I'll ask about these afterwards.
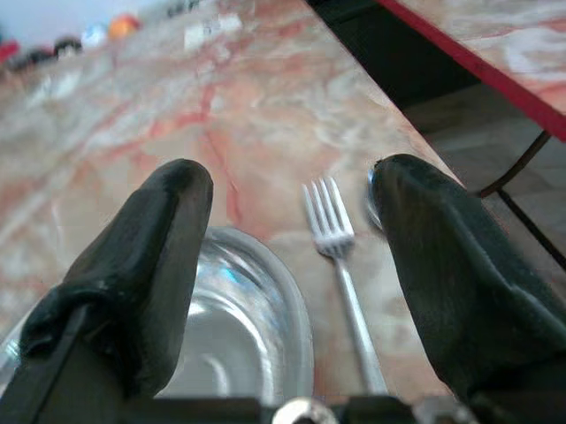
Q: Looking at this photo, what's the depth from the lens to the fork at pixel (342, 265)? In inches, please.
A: 7.8 inches
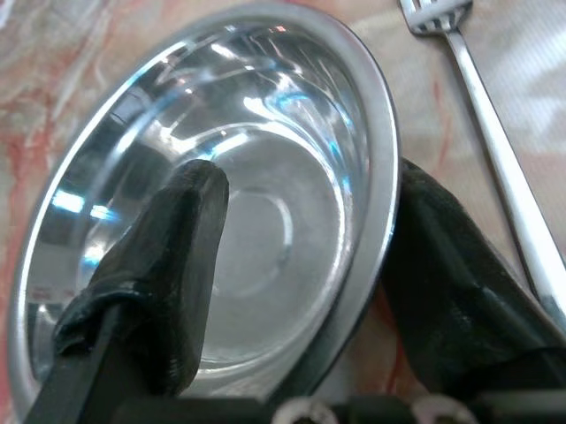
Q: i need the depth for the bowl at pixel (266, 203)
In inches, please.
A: 5.6 inches
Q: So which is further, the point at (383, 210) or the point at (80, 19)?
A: the point at (80, 19)
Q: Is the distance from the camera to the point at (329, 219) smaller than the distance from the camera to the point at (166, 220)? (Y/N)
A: N
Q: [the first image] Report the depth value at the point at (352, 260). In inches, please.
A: 7.9 inches
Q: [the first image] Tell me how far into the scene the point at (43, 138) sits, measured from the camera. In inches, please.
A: 18.8 inches
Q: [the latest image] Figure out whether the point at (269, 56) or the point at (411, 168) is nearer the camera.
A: the point at (411, 168)
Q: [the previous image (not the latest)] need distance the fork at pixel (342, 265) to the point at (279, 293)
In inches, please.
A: 2.2 inches
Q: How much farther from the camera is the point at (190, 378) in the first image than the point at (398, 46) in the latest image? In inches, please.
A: 1.6 inches
